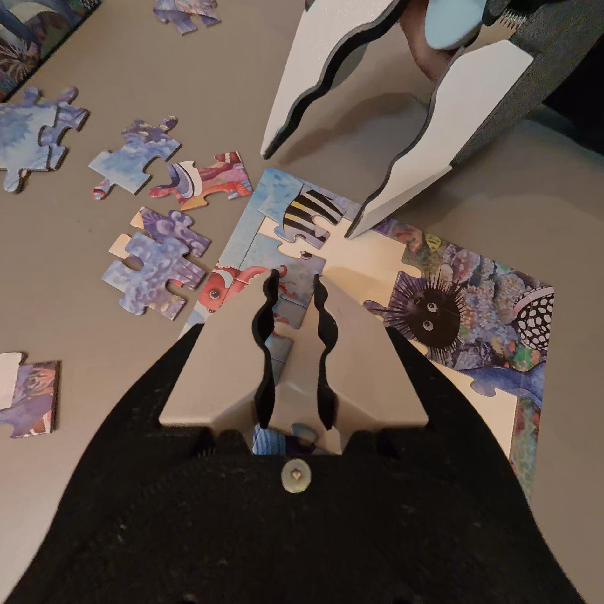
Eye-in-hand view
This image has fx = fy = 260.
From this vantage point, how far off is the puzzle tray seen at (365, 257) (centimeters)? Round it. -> around 17cm
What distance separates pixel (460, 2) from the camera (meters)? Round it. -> around 0.11m
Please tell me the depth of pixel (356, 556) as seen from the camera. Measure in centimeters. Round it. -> around 4cm
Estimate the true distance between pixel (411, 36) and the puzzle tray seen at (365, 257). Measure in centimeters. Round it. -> around 12cm
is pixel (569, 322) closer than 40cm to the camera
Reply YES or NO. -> YES
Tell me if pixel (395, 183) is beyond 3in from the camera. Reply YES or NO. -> YES
